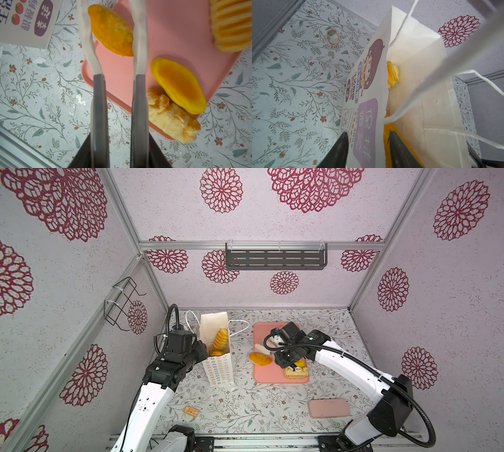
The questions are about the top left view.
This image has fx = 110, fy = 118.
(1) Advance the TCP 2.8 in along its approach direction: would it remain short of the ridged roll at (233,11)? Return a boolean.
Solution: True
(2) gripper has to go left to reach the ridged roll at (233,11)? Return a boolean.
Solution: False
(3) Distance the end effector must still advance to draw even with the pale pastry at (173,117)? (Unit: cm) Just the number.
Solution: 7.9
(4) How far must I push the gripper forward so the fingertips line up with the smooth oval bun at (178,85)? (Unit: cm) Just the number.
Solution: 11.3
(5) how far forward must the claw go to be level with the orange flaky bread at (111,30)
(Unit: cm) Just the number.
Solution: 14.5
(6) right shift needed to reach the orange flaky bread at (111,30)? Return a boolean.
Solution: False
